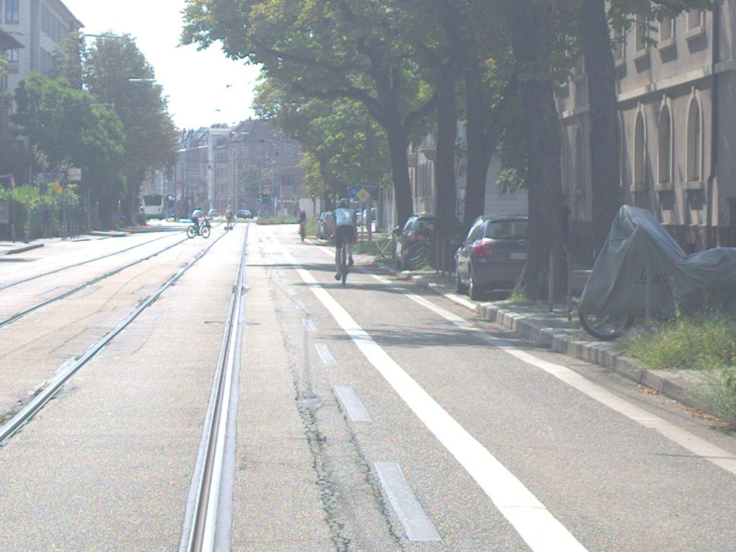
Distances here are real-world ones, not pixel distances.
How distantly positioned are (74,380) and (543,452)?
6.39 m

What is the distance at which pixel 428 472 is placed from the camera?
12.9 meters

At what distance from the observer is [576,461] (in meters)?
14.1

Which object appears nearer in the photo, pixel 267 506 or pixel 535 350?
pixel 267 506

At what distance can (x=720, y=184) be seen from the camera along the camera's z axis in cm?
4289

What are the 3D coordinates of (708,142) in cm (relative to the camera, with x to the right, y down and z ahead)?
(681, -267, 4432)

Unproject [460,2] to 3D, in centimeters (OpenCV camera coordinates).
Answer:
(190, -559, 4521)

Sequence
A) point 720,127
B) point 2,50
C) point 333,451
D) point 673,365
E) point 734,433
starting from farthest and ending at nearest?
point 2,50
point 720,127
point 673,365
point 734,433
point 333,451

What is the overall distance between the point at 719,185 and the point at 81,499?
32.6m

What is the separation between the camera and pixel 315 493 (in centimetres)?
1200

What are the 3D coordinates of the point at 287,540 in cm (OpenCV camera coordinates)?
(-38, 124, 1034)

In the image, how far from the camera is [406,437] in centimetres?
1510

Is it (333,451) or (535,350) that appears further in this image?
(535,350)

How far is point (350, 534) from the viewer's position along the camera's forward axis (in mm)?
10503

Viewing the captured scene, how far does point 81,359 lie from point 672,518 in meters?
11.7

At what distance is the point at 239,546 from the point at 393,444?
179 inches

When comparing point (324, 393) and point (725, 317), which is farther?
point (725, 317)

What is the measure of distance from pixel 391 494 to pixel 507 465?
5.75 ft

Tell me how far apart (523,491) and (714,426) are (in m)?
5.12

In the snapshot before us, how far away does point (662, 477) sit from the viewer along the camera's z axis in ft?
44.0

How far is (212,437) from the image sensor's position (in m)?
14.8

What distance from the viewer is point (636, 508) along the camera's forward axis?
11.8 metres

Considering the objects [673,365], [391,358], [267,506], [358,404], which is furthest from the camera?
[391,358]
